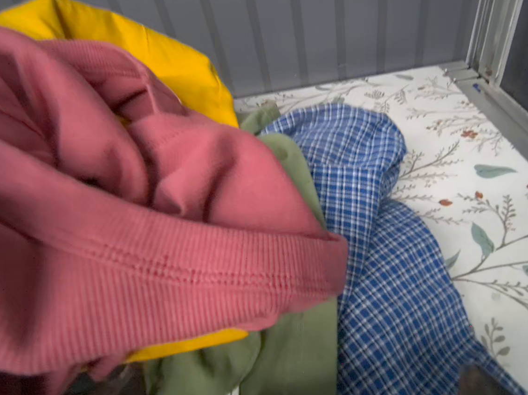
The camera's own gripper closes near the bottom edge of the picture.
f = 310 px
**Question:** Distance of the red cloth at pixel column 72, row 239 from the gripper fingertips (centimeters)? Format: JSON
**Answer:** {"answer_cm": 7.7}

